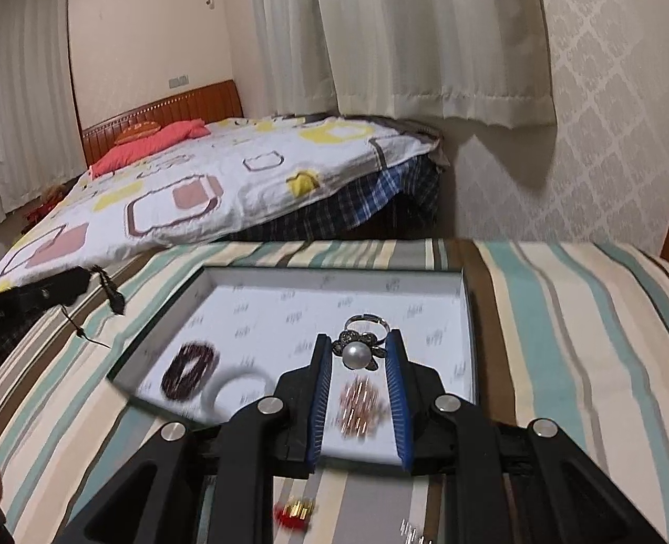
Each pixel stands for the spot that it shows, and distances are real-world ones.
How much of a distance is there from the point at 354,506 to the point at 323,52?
1.416 meters

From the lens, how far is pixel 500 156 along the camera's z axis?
0.758 metres

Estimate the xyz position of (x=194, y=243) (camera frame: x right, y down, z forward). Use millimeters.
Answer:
(-315, -61, 673)

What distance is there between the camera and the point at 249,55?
1958 millimetres

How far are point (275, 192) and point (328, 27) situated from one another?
0.747 m

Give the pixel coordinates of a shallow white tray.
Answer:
(463, 325)

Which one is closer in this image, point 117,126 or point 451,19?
point 451,19

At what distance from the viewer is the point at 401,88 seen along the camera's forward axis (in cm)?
80.1

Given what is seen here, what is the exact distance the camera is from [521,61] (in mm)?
505

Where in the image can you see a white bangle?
(235,386)

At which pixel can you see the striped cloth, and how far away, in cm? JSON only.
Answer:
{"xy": [603, 325], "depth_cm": 24.3}

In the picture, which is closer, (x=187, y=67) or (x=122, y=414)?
(x=122, y=414)

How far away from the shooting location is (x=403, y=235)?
1188 mm

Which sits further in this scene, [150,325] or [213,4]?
[213,4]

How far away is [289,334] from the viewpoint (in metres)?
0.326

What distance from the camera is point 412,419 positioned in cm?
7.1

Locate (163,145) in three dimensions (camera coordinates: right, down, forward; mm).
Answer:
(-1157, -823, 1805)

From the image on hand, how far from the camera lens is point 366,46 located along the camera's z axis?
84.5 centimetres

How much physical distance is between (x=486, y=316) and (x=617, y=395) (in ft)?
0.521

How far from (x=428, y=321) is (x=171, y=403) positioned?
26.8 cm

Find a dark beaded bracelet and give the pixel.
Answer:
(190, 370)

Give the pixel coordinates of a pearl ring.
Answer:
(357, 354)
